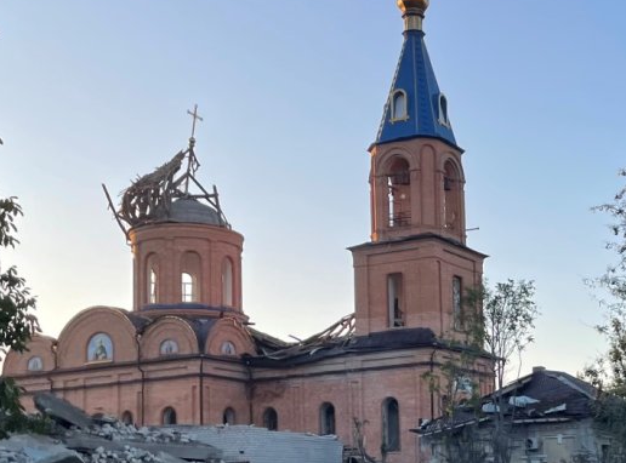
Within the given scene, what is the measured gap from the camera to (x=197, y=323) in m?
40.1

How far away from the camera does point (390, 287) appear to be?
38078mm

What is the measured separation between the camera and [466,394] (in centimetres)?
3466

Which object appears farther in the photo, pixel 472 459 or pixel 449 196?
pixel 449 196

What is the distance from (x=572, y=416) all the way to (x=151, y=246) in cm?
1855

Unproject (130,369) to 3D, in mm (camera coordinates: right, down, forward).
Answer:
(-5937, 4478, 39786)

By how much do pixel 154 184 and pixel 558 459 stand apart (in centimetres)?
2012

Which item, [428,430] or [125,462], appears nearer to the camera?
[125,462]

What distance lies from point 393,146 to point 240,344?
8.25 m

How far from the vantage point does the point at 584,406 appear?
2996 cm

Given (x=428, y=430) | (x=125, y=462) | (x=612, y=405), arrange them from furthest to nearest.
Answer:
(x=428, y=430)
(x=612, y=405)
(x=125, y=462)

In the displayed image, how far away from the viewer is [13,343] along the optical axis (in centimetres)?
1086

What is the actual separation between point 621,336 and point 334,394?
1435cm

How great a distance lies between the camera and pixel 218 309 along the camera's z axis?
1684 inches

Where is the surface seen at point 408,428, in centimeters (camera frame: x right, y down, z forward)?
(274, 566, 3530)

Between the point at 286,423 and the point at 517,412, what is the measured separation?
32.7 feet

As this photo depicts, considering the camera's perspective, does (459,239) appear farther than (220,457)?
Yes

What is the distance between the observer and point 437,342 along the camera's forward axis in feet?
117

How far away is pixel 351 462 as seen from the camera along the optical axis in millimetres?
33918

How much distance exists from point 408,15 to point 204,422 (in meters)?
14.7

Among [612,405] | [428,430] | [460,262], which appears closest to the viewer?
[612,405]

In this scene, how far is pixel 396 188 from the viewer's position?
38701mm

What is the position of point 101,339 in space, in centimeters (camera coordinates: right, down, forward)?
(-709, 364, 4096)
